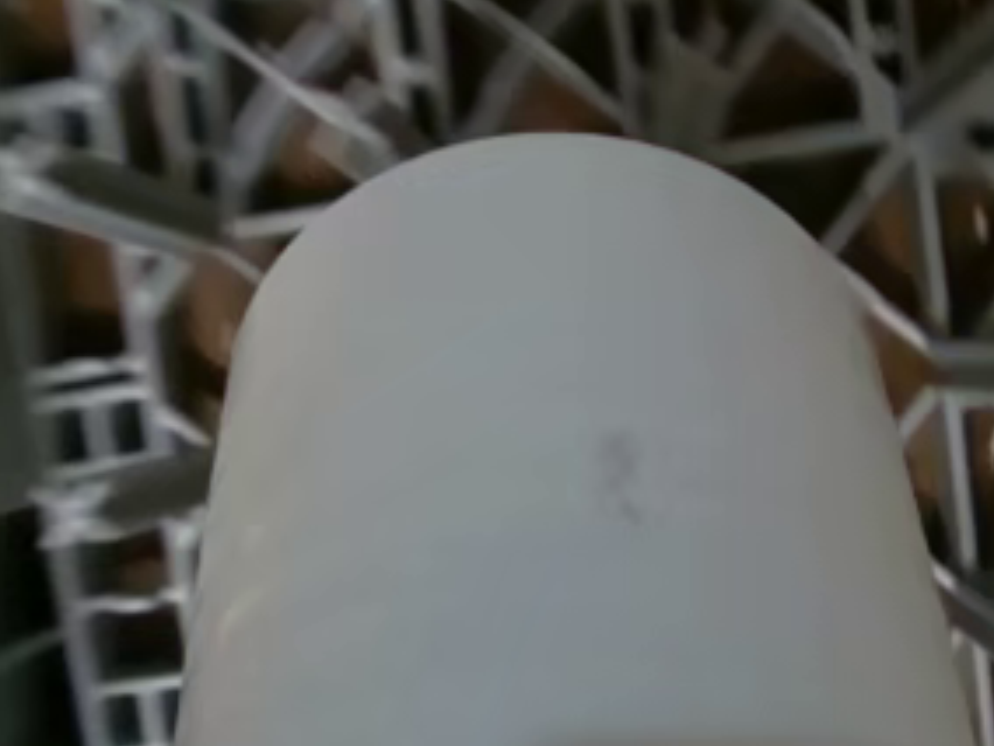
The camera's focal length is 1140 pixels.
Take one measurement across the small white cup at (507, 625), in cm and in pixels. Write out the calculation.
Physical span: about 6.1 cm
Endpoints: (190, 625), (946, 625)
Apparent span = 946 - 190 = 756 px
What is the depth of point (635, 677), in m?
0.07
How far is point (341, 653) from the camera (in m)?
0.08
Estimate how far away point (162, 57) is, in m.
0.25
